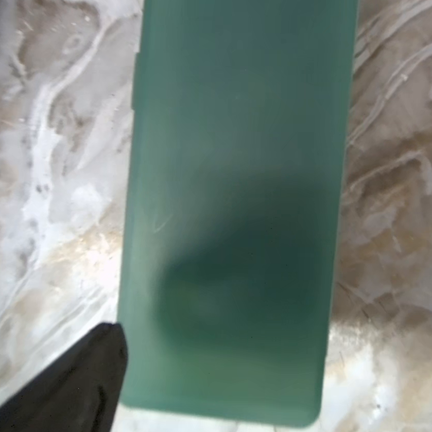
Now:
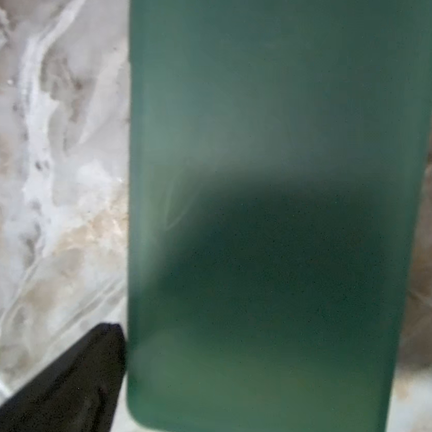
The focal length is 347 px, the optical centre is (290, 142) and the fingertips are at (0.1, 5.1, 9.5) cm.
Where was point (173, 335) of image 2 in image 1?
[160, 321]
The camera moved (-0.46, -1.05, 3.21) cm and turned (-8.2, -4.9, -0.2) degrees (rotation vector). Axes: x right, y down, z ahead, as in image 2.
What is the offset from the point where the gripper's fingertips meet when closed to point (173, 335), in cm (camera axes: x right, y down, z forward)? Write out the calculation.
In image 1: (160, 321)
Lens distortion: small
Corrected for the turn = (160, 321) rotated by (8.2, 4.9, 0.2) degrees = (199, 258)
Parallax in y = 258 - 335 = -77 px
Pixels from centre = 258 - 142 = 116 px
Depth = (focal length · move down - pixels from centre · move ahead) / parallax = (347 · (-1.05) - 116 · 3.21) / (-77) = (-364.35 - 372.36) / (-77) = -736.71 / (-77) = 9.6 cm
Right of the camera ≈ -3.2 cm
Down from the camera ≈ 5.0 cm
From the fingertips = (right, down, depth) - fingertips = (-3.2, 5.0, 9.6) - (0.1, 5.1, 9.5) = (-3.3, -0.1, 0.1) cm
Is that point where the fingertips would close? maybe
